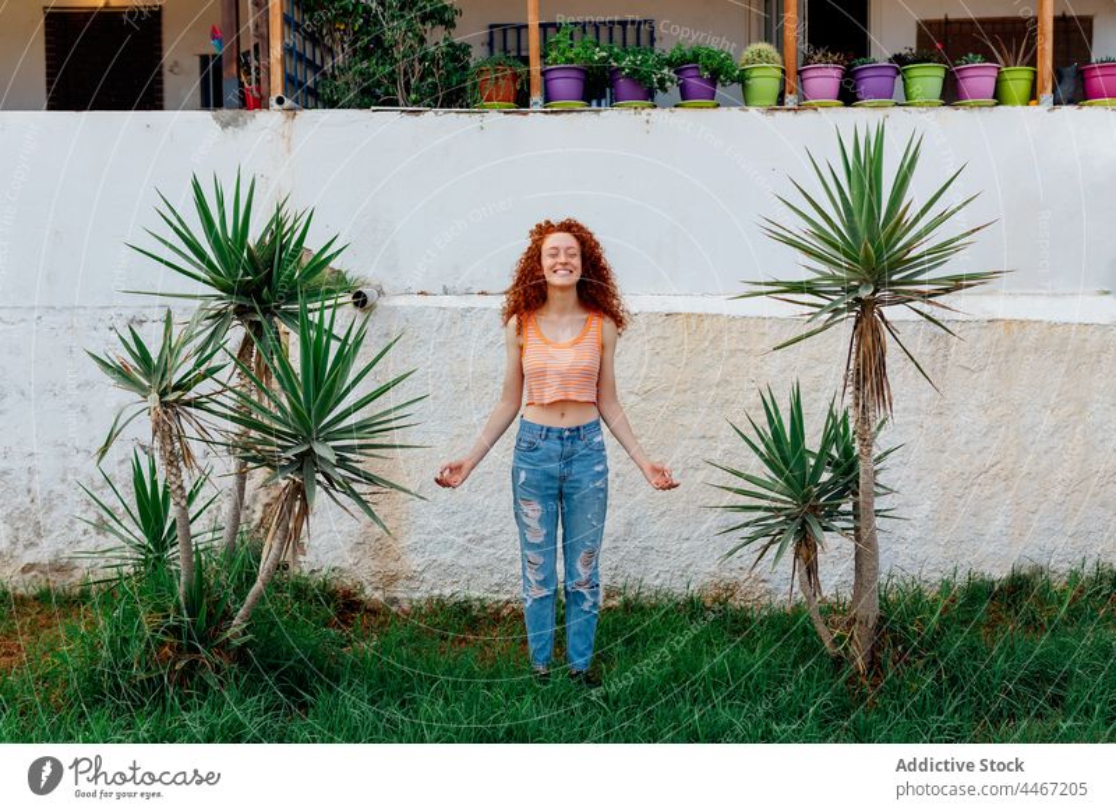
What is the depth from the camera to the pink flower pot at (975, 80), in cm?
667.6
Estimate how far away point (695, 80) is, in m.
6.652
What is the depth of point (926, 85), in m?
6.738
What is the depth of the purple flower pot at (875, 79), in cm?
665.6
